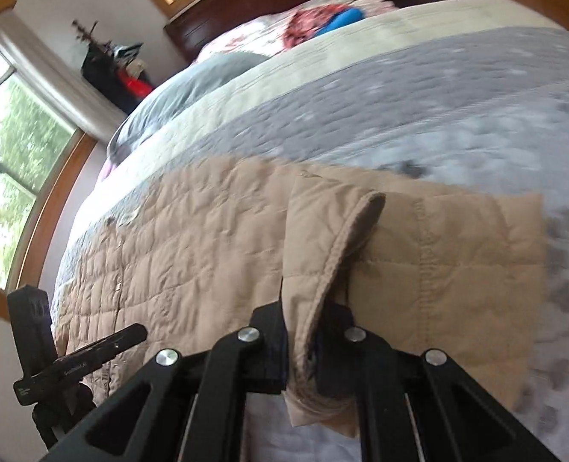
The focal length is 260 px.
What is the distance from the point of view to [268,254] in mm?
198

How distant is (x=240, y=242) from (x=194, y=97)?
0.721 m

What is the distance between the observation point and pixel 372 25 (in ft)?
1.132

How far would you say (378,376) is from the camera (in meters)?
0.063

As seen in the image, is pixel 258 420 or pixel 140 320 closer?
pixel 258 420

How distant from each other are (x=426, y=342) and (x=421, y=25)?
452 mm

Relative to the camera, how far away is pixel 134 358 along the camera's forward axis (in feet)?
0.665

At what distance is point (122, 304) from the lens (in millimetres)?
252

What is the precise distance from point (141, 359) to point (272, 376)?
0.640 ft

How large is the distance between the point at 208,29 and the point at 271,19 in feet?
2.187

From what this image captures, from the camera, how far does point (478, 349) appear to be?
0.347 ft

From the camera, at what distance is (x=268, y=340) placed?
0.286 feet

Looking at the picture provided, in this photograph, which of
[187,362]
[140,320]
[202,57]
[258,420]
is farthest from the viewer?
[202,57]

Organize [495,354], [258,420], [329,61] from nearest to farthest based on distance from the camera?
[495,354] → [258,420] → [329,61]

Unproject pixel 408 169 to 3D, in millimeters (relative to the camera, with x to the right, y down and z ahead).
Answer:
(102, -51, 197)

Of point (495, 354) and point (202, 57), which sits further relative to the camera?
point (202, 57)

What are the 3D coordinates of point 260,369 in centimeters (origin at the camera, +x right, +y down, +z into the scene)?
(-0.8, 4.4, 7.5)

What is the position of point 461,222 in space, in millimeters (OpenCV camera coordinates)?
(111, -5, 139)

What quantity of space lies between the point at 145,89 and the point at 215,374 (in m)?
2.382

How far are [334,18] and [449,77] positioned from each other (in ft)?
3.580

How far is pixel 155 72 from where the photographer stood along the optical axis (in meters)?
2.123

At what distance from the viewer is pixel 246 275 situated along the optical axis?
0.204 m

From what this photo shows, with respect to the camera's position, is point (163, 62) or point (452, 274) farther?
point (163, 62)
